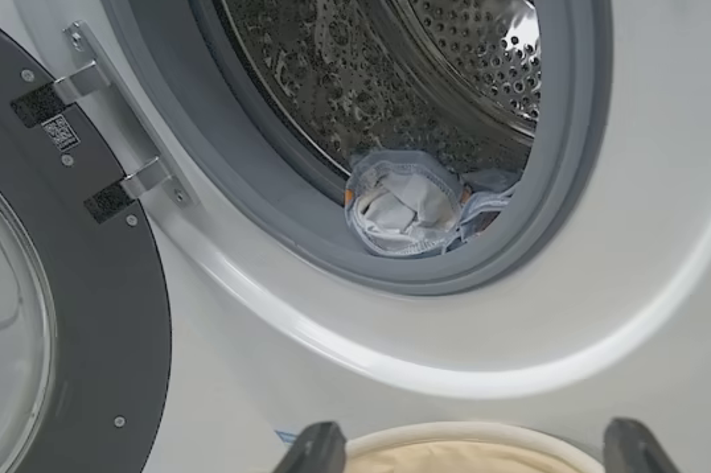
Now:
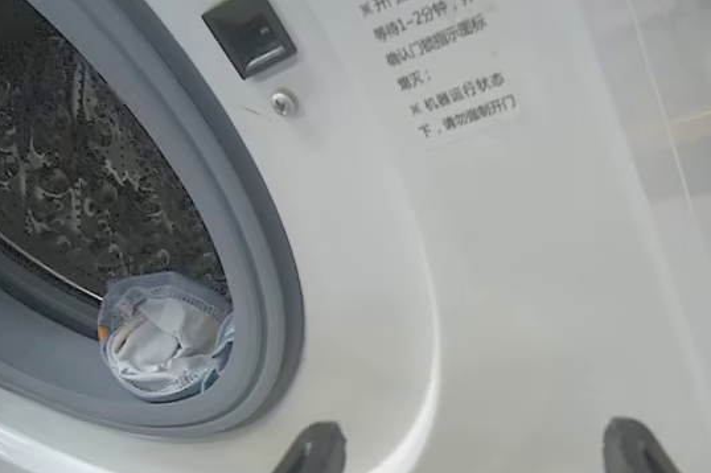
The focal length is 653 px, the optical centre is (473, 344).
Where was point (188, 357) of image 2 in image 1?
[424, 228]
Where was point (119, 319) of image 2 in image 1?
[363, 187]
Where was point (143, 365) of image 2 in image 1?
[384, 227]
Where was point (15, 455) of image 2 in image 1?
[243, 290]
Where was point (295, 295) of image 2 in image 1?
[590, 161]
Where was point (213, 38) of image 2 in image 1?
out of view
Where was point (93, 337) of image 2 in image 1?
[334, 198]
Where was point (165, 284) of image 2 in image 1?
[413, 162]
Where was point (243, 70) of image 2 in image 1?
out of view
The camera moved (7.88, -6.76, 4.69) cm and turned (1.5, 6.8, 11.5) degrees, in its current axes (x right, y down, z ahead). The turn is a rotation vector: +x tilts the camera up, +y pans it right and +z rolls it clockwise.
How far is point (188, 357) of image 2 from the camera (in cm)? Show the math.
Same point in image 1: (424, 228)
Lens distortion: small
With the camera's turn undone = (424, 228) rotated by (-1.5, -6.8, -11.5) degrees = (325, 264)
Parallax in x = 325 - 188 = 137 px
Pixels from centre = 325 - 473 = -148 px
Depth = (focal length * move right - pixels from centre * move ahead) / parallax = (653 * 7.88 - (-148) * 4.69) / 137 = (5145.64 - (-694.12)) / 137 = 5839.76 / 137 = 42.6 cm
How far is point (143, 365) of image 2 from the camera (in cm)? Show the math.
Same point in image 1: (384, 227)
Lens distortion: small
With the camera's turn undone = (384, 227) rotated by (-1.5, -6.8, -11.5) degrees = (284, 270)
Parallax in x = 284 - 143 = 141 px
Pixels from centre = 284 - 473 = -189 px
Depth = (focal length * move right - pixels from centre * move ahead) / parallax = (653 * 7.88 - (-189) * 4.69) / 141 = (5145.64 - (-886.41)) / 141 = 6032.05 / 141 = 42.8 cm
